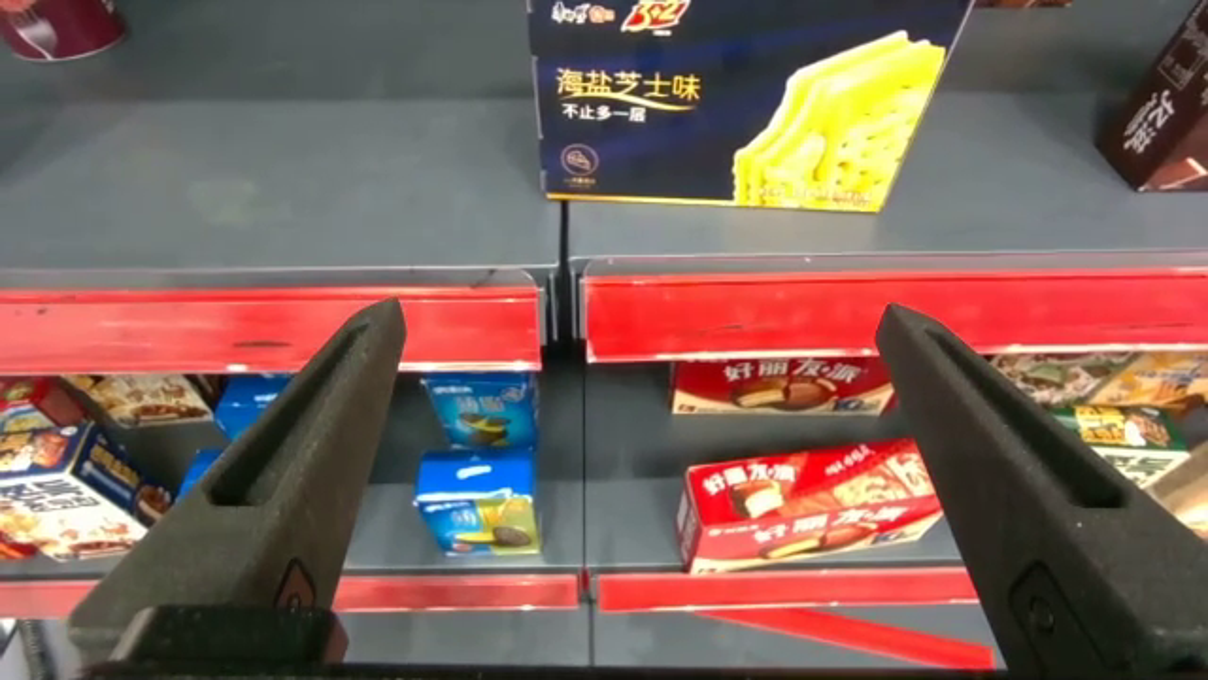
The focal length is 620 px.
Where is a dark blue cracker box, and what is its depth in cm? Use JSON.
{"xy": [484, 403], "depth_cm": 59.9}
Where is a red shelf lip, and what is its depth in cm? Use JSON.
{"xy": [250, 329], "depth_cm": 27.3}
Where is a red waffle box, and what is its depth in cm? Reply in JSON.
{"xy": [812, 503], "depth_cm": 52.0}
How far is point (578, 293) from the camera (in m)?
0.275
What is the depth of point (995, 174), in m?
0.304
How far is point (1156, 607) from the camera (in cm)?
6.4
